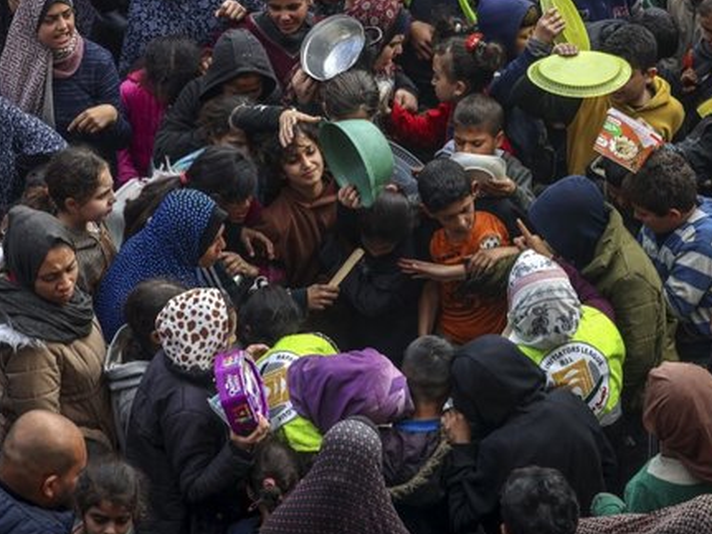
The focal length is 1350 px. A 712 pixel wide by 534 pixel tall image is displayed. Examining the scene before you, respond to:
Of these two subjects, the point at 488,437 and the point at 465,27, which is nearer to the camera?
the point at 488,437

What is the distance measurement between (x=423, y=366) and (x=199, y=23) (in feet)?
8.09

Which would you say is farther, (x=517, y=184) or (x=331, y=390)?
(x=517, y=184)

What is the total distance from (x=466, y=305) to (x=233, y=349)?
42.7 inches

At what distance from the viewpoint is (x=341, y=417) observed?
382 cm

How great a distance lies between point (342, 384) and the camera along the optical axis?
3824mm

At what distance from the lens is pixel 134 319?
4156 mm

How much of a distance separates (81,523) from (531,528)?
1.20 meters

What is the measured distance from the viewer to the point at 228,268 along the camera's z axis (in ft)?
15.3

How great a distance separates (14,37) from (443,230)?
1.98 meters

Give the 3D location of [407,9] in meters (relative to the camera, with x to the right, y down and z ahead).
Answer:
(0.23, -1.16, 6.04)

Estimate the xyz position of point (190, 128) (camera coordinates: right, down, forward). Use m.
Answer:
(-0.65, -0.54, 5.29)

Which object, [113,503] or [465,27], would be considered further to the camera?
[465,27]

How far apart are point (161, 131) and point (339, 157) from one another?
845mm

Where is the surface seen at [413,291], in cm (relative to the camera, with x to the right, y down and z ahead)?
(21, 9, 479)

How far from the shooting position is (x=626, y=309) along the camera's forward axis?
441 cm

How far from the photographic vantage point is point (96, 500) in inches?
139

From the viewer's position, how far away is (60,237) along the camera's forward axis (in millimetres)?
4162

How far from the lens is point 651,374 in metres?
3.75

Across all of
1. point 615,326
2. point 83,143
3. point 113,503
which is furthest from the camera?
point 83,143

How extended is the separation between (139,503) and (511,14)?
110 inches

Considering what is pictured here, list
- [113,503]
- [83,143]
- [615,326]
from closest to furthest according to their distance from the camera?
1. [113,503]
2. [615,326]
3. [83,143]

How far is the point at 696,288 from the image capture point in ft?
15.0
